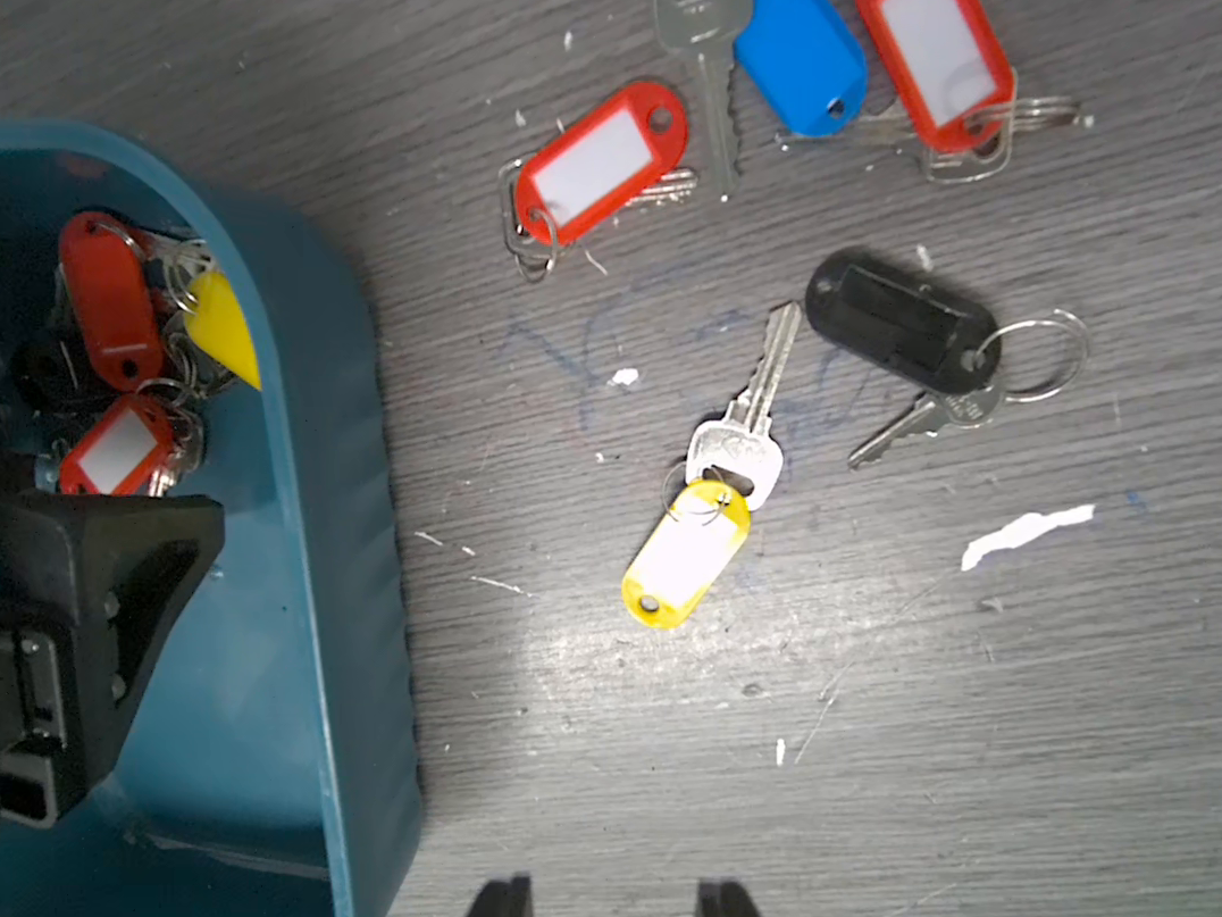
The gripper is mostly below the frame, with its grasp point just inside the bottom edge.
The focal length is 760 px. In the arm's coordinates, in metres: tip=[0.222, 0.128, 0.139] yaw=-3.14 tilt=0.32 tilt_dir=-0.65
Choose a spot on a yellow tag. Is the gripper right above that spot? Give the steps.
Yellow tag: at (693, 544)
Going straight down, the gripper lands at: (758, 544)
Offset right in the image ≈ -0.018 m
Offset up in the image ≈ 0.000 m
Image right, in the arm's axes = (cos(yaw), sin(yaw)) = (cos(-3.14), sin(-3.14)) = (-1.000, -0.002)
Image up, in the arm's axes = (-sin(yaw), cos(yaw)) = (0.002, -1.000)
Move = offset right × image right + offset up × image up = -0.018 × (-1.000, -0.002) + 0.000 × (0.002, -1.000) = (0.018, 0.000) m
Goal = tip + move = (0.222, 0.128) + (0.018, 0.000) = (0.240, 0.128) m
Length of the move = √(0.018² + 0.000²) = 0.018 m
Lined up (within 0.02 m)? 0.018 < 0.02, so yes
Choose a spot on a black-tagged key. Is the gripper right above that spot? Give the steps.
Black-tagged key: at (875, 308)
Going straight down, the gripper lands at: (758, 544)
Offset right in the image ≈ 0.026 m
Offset up in the image ≈ 0.063 m
Image right, in the arm's axes = (cos(yaw), sin(yaw)) = (cos(-3.14), sin(-3.14)) = (-1.000, -0.002)
Image up, in the arm's axes = (-sin(yaw), cos(yaw)) = (0.002, -1.000)
Move = offset right × image right + offset up × image up = 0.026 × (-1.000, -0.002) + 0.063 × (0.002, -1.000) = (-0.026, -0.063) m
Goal = tip + move = (0.222, 0.128) + (-0.026, -0.063) = (0.196, 0.065) m
Length of the move = √((-0.026)² + (-0.063)²) = 0.068 m
Lined up (within 0.02 m)? 0.068 ≥ 0.02, so no
